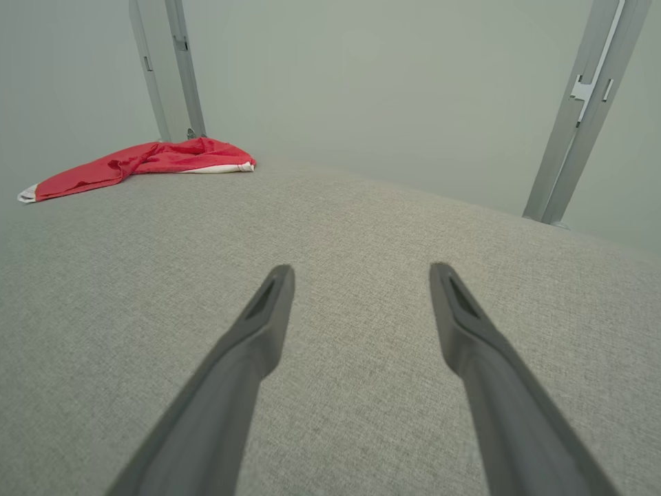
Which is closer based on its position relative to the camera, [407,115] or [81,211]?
[81,211]

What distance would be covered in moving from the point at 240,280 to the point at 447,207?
9.41 inches

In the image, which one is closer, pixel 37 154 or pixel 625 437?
pixel 625 437

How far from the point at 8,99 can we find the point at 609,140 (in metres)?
1.055

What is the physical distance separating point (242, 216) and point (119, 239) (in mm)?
115

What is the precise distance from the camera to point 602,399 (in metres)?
0.179

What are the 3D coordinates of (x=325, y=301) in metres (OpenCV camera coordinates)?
(-0.004, 0.040, 0.251)

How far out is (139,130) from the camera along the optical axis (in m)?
0.827

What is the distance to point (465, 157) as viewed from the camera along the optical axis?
25.37 inches

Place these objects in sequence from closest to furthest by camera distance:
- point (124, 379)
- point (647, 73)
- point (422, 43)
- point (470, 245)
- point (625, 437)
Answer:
point (625, 437) < point (124, 379) < point (470, 245) < point (647, 73) < point (422, 43)

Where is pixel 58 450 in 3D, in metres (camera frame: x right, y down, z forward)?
(-0.141, 0.105, 0.175)

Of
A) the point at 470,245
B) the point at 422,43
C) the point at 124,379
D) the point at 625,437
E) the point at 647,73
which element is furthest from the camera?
the point at 422,43

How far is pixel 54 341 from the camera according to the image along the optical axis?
23.3cm

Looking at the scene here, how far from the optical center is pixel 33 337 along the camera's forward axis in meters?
0.236

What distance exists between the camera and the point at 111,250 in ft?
1.025

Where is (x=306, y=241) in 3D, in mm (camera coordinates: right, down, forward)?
(-22, -6, 315)

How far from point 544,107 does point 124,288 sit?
63.5 centimetres

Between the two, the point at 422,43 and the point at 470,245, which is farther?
the point at 422,43

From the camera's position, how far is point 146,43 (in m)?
0.771

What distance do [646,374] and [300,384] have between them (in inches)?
8.35

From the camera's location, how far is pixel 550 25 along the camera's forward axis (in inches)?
18.54

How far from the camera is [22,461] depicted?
0.175 meters

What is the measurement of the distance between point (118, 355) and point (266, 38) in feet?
2.361
